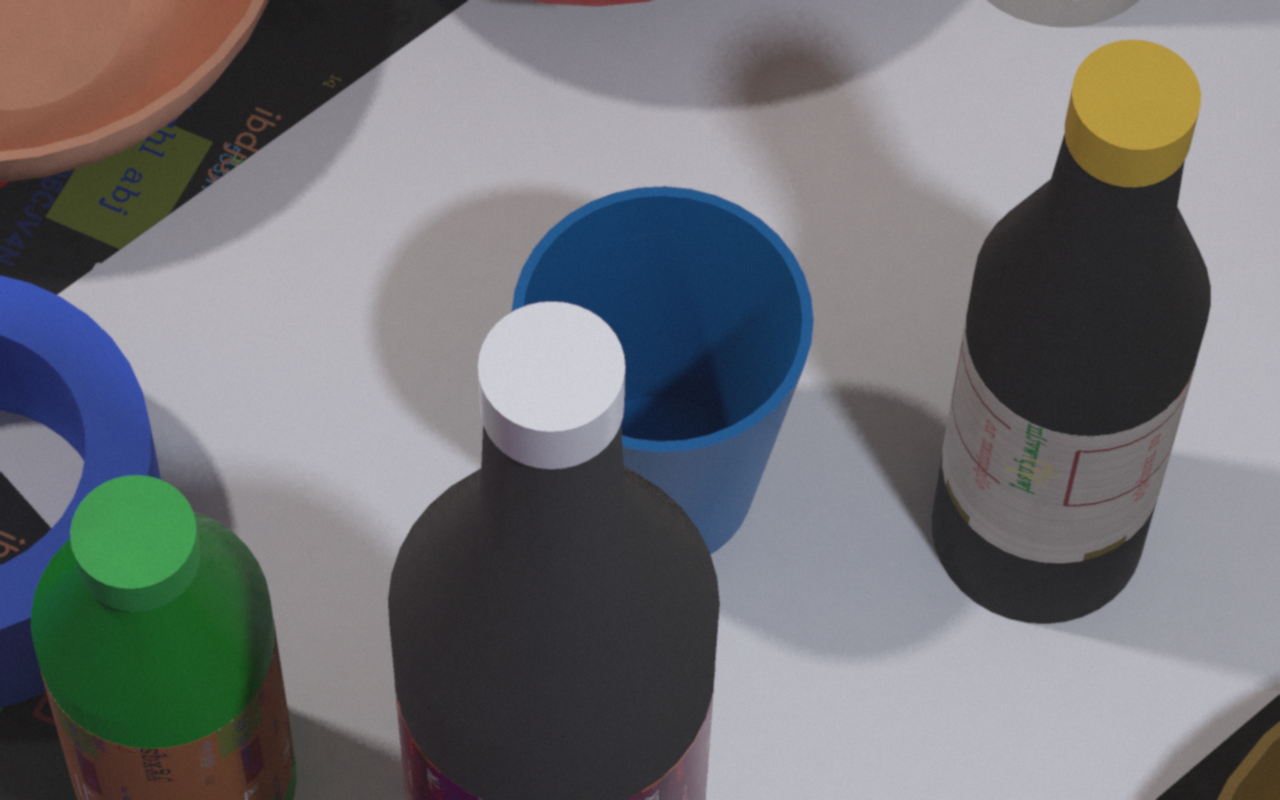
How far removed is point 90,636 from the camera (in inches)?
39.74

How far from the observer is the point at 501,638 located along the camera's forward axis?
36.00 inches

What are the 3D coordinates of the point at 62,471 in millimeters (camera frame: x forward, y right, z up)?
(1172, -163, -20)

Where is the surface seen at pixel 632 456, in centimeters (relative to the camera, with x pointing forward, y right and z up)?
(107.5, -0.2, -1.5)

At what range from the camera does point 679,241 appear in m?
1.120

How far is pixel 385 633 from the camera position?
1.150 m

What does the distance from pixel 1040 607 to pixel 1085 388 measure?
129 millimetres

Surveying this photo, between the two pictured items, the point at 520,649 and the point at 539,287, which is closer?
the point at 520,649

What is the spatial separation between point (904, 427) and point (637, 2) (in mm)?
145

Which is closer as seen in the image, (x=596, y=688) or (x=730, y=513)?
(x=596, y=688)

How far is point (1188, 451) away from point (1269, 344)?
0.043 m

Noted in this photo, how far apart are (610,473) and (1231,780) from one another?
9.95 inches

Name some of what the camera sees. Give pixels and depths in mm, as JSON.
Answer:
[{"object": "bottle", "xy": [162, 654], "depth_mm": 1009}]

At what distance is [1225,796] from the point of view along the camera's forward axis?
1054 millimetres

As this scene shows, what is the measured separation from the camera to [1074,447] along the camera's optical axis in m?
1.058

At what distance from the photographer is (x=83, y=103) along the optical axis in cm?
122.2

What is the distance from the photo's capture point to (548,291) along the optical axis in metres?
1.110

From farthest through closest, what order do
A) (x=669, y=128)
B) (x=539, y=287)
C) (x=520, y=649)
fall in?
(x=669, y=128), (x=539, y=287), (x=520, y=649)
